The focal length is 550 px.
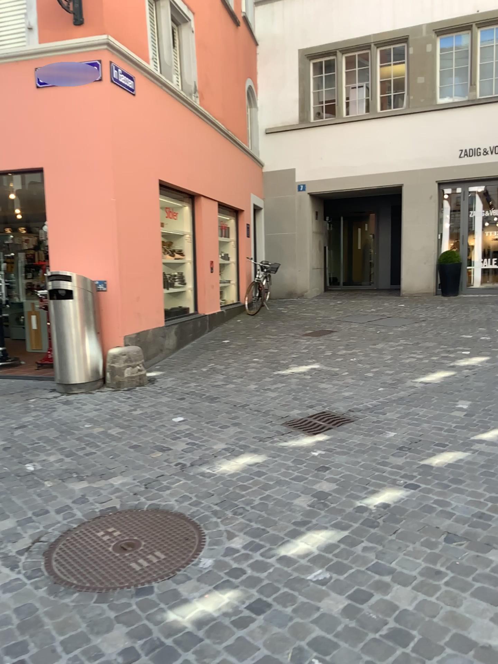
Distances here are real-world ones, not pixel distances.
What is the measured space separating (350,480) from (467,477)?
67cm

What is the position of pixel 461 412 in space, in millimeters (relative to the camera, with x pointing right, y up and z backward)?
(1665, -648, -4344)

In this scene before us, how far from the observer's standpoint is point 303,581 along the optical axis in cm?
227

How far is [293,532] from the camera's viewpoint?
268 centimetres

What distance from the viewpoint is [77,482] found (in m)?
3.44

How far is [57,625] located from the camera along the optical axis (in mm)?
2096

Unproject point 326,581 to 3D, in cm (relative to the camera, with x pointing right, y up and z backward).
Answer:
(31, -103, -226)

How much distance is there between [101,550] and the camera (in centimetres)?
263

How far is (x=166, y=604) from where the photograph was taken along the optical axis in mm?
2186

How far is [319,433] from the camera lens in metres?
4.14

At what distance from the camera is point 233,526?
9.10 ft

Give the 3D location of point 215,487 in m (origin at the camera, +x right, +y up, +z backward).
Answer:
(-0.21, -0.93, -3.26)

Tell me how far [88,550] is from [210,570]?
2.10 ft

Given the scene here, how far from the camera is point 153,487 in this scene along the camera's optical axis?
10.9ft

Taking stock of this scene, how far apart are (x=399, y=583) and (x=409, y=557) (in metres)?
0.21
